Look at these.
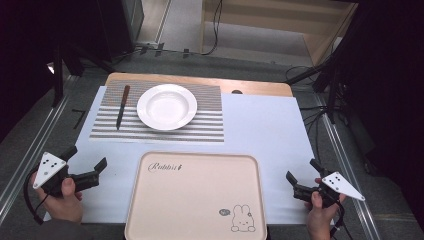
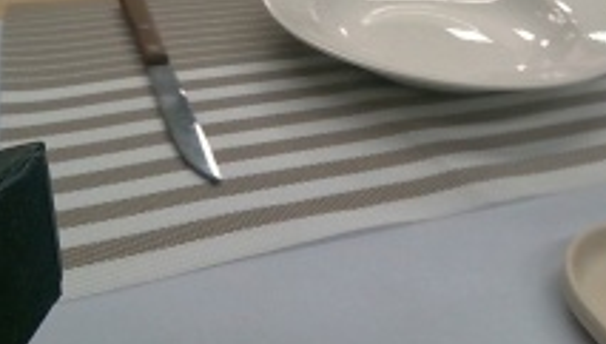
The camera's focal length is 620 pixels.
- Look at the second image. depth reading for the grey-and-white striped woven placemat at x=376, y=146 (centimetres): 29
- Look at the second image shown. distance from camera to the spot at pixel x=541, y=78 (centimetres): 29
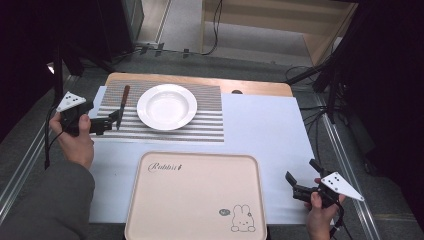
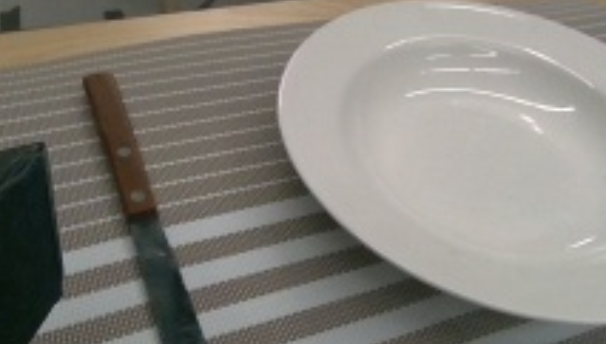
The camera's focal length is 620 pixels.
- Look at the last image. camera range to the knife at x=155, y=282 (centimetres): 24
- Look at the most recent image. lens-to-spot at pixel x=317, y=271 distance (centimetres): 26
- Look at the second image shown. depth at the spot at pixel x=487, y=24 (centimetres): 39
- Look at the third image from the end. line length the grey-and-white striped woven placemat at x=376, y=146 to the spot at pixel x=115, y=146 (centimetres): 12
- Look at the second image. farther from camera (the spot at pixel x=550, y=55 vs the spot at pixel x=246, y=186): spot at pixel x=550, y=55
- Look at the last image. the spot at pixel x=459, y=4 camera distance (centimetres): 36
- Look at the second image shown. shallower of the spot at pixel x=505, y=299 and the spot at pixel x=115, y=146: spot at pixel x=505, y=299
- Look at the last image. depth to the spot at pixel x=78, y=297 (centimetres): 24
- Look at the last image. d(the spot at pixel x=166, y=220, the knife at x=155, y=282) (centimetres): 4
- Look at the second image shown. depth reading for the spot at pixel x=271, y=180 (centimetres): 27
